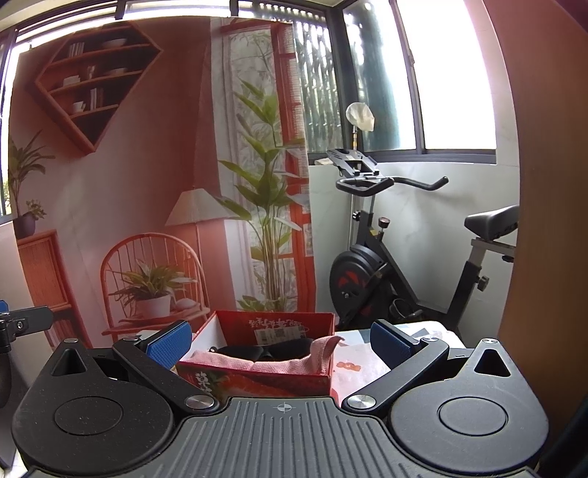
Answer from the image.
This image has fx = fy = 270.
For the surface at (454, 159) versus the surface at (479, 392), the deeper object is the surface at (454, 159).
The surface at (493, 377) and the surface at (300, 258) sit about 116.6 cm from each other.
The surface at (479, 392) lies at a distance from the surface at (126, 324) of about 114.3 cm.
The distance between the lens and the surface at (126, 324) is 94.9 cm.
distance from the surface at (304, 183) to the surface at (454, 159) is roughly 75.1 cm
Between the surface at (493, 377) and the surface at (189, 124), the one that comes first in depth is the surface at (493, 377).
